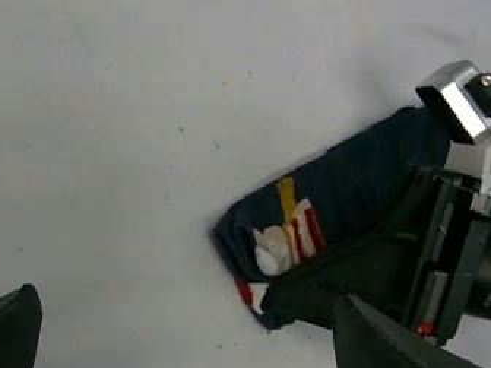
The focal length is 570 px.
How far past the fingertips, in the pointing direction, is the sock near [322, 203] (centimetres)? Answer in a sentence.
Moving straight along its axis, the tool tip reaches the level of the sock near [322, 203] after 16.8 cm.
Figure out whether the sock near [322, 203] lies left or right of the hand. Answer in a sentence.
The lateral correction needed for the sock near [322, 203] is to the right.
